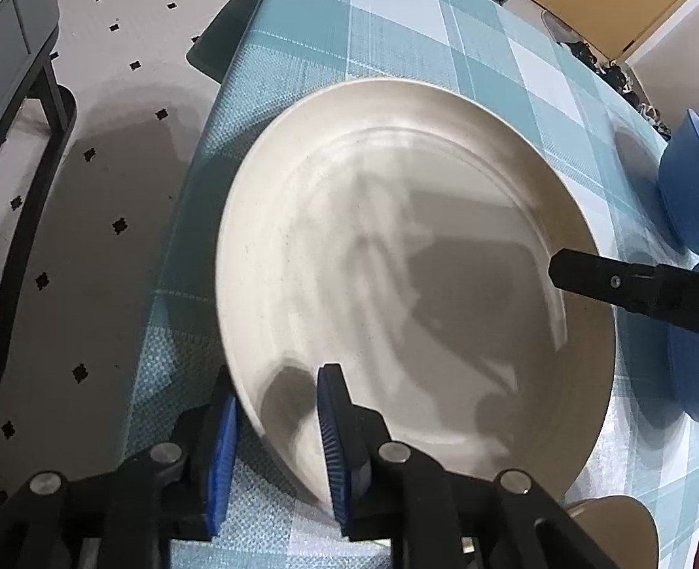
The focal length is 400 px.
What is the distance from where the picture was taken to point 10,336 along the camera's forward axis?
40.8 cm

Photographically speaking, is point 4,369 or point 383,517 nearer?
point 383,517

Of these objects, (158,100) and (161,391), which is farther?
(158,100)

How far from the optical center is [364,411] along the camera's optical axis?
9.8 centimetres

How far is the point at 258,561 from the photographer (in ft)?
0.362

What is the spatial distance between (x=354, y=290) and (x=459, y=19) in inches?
10.12

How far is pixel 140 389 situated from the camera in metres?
0.113

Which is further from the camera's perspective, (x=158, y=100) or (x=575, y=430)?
(x=158, y=100)

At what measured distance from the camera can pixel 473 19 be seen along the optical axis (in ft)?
0.908

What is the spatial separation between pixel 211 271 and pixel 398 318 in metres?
0.073

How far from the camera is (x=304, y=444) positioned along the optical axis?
0.398 feet

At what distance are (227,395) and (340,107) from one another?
0.401ft

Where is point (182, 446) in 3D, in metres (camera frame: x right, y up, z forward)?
(-0.034, -0.035, 0.074)

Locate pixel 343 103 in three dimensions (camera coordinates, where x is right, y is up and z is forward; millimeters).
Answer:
(0, 76, 158)

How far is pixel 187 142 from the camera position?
0.607 meters

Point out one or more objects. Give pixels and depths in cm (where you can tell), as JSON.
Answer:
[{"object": "large cream plate", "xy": [415, 282], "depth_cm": 16.5}, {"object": "smaller cream dish", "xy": [611, 531]}]

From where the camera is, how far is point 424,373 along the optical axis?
15.4 cm

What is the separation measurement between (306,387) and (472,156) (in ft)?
0.465
